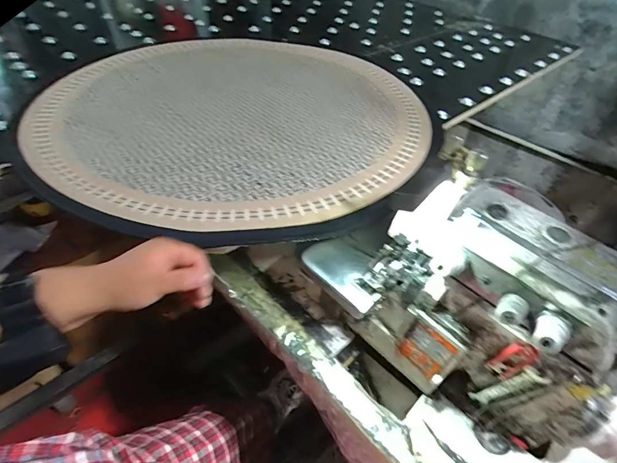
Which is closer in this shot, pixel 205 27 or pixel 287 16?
pixel 205 27

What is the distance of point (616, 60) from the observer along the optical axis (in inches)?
50.05

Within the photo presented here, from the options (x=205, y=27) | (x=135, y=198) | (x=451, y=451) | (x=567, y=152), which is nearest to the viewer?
(x=451, y=451)

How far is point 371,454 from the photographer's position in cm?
40.7

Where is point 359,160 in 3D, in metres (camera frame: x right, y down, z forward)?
(0.081, -0.114, 0.573)

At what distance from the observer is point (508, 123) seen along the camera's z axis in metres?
1.57

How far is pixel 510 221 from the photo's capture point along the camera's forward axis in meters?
0.38

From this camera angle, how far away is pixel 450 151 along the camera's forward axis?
1.250 ft

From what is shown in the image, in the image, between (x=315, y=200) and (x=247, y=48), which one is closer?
(x=315, y=200)

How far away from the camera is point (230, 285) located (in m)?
0.53

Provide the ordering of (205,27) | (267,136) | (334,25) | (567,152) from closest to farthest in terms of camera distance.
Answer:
1. (267,136)
2. (205,27)
3. (334,25)
4. (567,152)

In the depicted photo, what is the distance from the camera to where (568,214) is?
1605 millimetres

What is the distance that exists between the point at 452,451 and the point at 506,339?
15.2 centimetres

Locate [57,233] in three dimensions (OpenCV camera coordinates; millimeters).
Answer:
(-586, 5, 827)

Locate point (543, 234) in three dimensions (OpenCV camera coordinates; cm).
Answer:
(24.1, 0.3, 37.1)

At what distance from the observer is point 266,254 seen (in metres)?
0.59

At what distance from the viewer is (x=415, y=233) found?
393 mm

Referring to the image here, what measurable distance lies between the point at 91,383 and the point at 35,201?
0.53 m

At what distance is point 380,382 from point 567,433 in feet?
0.74

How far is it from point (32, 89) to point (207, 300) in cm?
66.1

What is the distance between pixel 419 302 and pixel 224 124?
17.47 inches

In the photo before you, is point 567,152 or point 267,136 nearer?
point 267,136

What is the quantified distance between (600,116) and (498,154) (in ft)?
1.28
